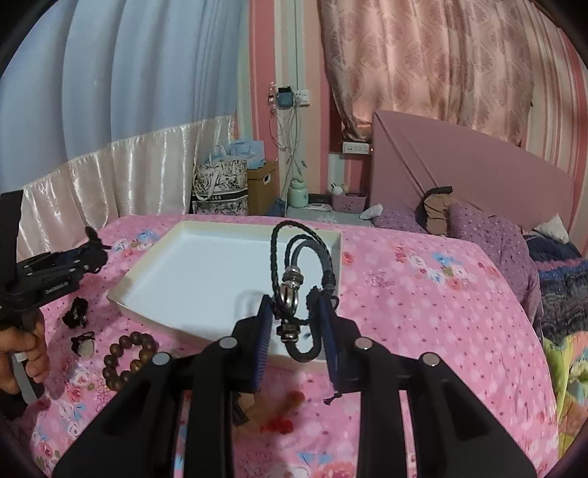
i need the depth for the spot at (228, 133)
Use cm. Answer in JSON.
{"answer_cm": 119.0}
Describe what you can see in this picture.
A bed with a pink floral cover holds a shallow white tray, a brown beaded item and other small things, with a dark cord in front of your gripper and curtains behind the bed.
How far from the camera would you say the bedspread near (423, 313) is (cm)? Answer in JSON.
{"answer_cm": 25.8}
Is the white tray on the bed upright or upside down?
Upright, open side up
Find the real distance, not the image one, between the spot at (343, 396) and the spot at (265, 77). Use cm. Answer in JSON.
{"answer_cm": 135.5}
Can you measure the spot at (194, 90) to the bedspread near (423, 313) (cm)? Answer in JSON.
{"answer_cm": 94.4}
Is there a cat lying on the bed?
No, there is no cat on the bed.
